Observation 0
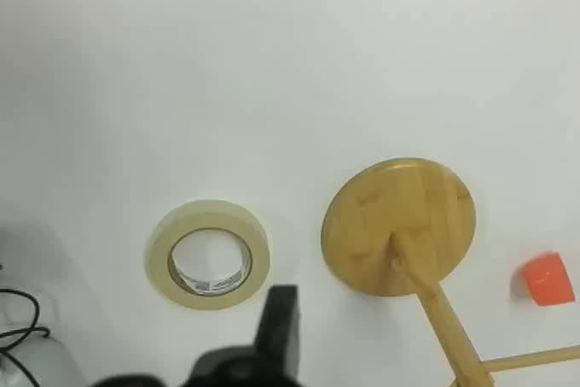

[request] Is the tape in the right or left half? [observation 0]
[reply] left
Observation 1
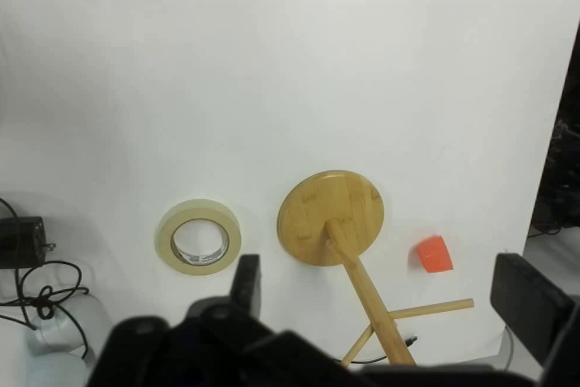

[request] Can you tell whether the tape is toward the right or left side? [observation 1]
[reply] left
